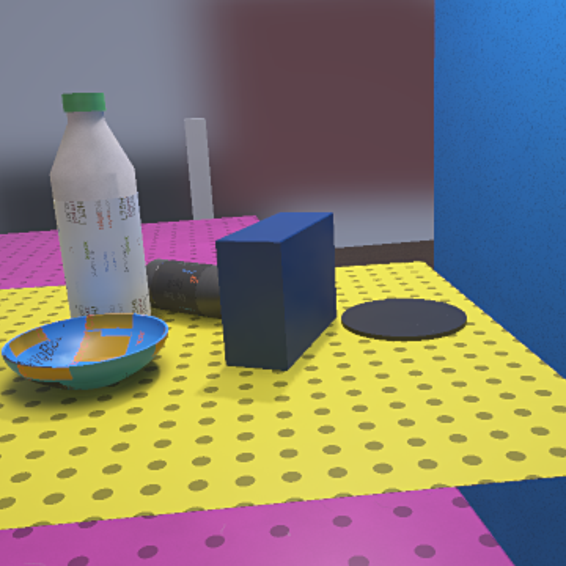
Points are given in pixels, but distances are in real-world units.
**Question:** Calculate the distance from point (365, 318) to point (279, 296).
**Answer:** 123mm.

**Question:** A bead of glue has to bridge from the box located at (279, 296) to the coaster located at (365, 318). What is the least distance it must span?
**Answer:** 5mm.

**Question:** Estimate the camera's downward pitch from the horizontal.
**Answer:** 15°.

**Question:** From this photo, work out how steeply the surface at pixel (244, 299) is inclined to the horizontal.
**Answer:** 90°.

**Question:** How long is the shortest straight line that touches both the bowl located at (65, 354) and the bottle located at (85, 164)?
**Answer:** 4mm.

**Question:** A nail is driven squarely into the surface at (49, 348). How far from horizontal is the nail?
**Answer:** 48°.

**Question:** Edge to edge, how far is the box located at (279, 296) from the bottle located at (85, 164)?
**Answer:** 91mm.

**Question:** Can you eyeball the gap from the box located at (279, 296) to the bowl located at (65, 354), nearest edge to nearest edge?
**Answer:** 37mm.

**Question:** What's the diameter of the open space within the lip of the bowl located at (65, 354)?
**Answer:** 102mm.

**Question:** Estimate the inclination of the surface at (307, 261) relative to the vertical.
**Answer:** 0°.

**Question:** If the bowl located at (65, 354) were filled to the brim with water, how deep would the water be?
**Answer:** 25mm.

